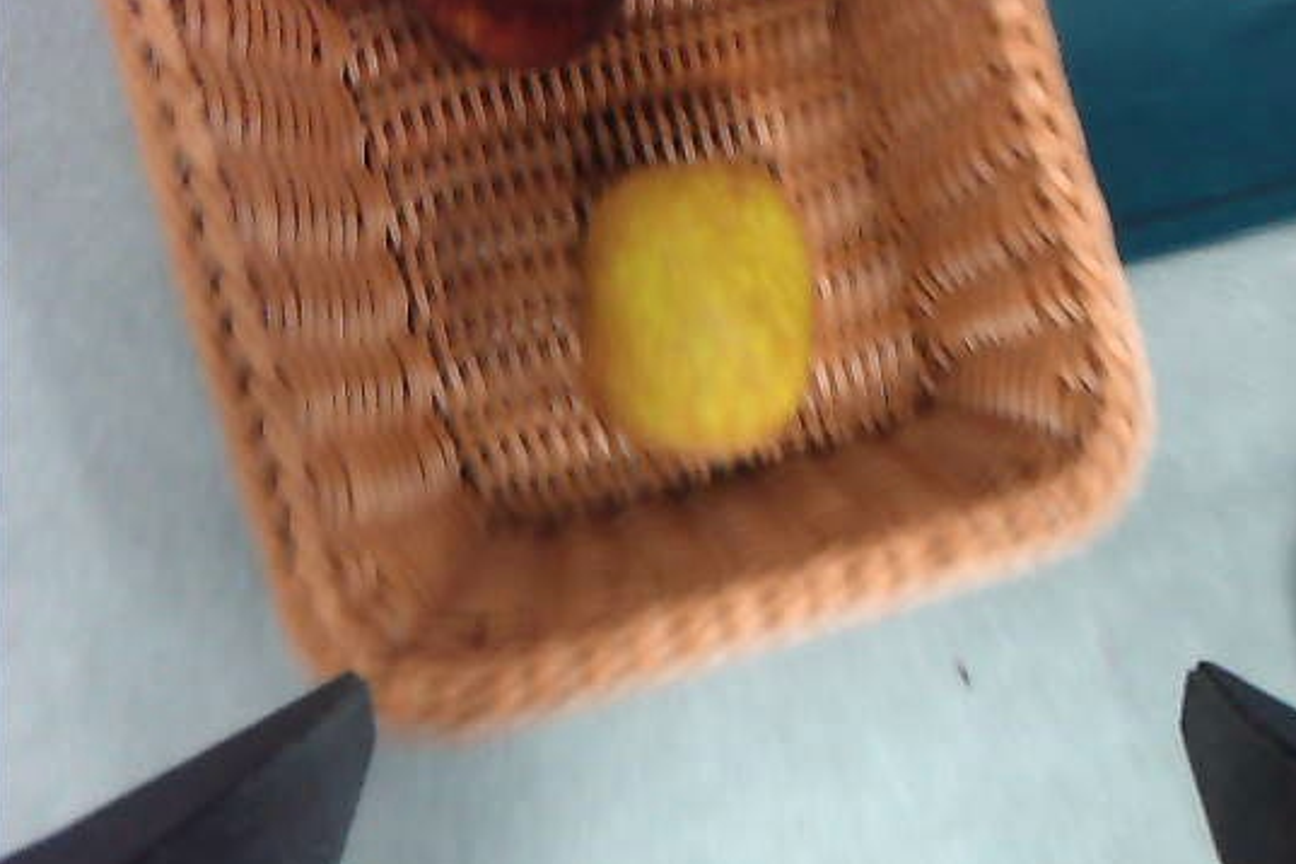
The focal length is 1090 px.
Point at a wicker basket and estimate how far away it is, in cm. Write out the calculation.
Position in the image: (307, 336)
Opposite edges: (189, 315), (1060, 68)
Span in pixels = sqrt((1060 - 189)**2 + (315 - 68)**2) = 905 px
Real span ~ 19.9 cm
Depth = focal length * real span / span in pixels = 1090 * 19.9 / 905 = 24.0 cm
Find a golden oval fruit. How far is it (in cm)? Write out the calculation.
Position in the image: (698, 307)
Opposite edges: (698, 162), (698, 462)
Span in pixels = 462 - 162 = 300 px
Real span ~ 6.9 cm
Depth = focal length * real span / span in pixels = 1090 * 6.9 / 300 = 25.1 cm
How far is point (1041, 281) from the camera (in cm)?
26.0
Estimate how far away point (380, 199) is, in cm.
28.1
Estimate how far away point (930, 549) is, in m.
0.245
